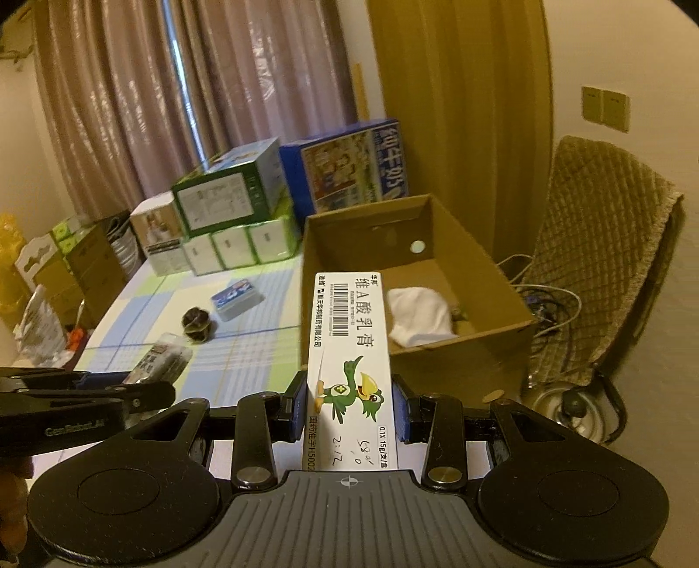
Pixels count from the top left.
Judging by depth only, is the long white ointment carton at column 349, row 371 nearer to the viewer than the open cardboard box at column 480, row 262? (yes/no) Yes
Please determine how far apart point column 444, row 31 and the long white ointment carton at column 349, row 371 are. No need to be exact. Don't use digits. Eighty-seven centimetres
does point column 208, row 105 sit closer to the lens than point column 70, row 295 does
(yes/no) No
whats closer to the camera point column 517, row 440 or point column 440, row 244 Point column 517, row 440
